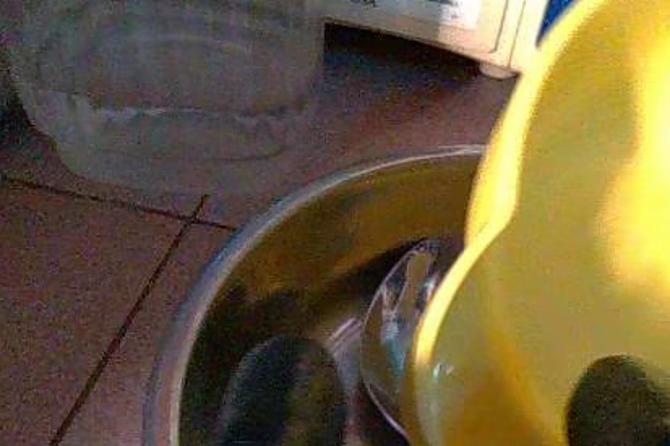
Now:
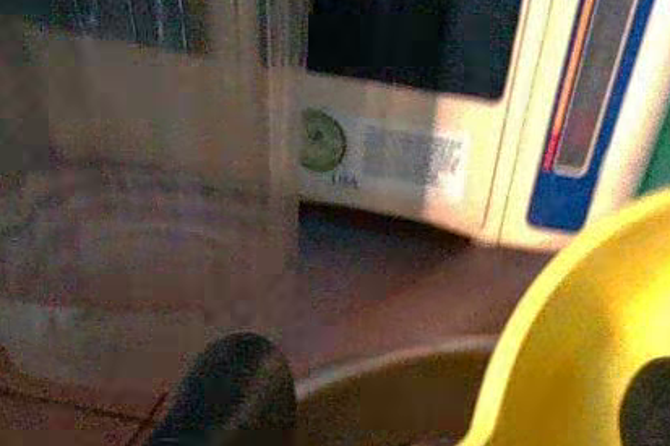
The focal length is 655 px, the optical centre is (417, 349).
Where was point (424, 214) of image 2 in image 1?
[439, 37]
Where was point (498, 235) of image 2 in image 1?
[509, 59]
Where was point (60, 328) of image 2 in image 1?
[110, 128]
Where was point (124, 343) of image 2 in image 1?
[169, 145]
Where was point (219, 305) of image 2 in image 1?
[254, 114]
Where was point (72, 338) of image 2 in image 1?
[121, 138]
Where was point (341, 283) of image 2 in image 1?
[361, 103]
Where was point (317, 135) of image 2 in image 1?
out of view
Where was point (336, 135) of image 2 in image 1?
out of view
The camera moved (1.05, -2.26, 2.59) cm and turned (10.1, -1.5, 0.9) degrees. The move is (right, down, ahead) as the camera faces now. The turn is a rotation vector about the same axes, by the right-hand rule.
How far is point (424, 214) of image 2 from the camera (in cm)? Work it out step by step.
Same point in image 1: (439, 37)
Lens distortion: small
With the camera's turn undone = (439, 37) rotated by (-10.1, 1.5, -0.9) degrees = (451, 168)
Disparity in y = 168 - 214 = -46 px
Pixels from centre = 168 - 349 = -181 px
Depth = (focal length * move down - pixels from centre * move ahead) / disparity = (655 * (-2.26) - (-181) * 2.59) / (-46) = (-1480.3 - (-468.79)) / (-46) = -1011.51 / (-46) = 22.0 cm
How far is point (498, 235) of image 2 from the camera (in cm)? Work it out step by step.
Same point in image 1: (509, 59)
Lens distortion: small
With the camera's turn undone = (509, 59) rotated by (-10.1, 1.5, -0.9) degrees = (517, 186)
Disparity in y = 186 - 235 = -49 px
Pixels from centre = 186 - 349 = -163 px
Depth = (focal length * move down - pixels from centre * move ahead) / disparity = (655 * (-2.26) - (-163) * 2.59) / (-49) = (-1480.3 - (-422.17)) / (-49) = -1058.13 / (-49) = 21.6 cm
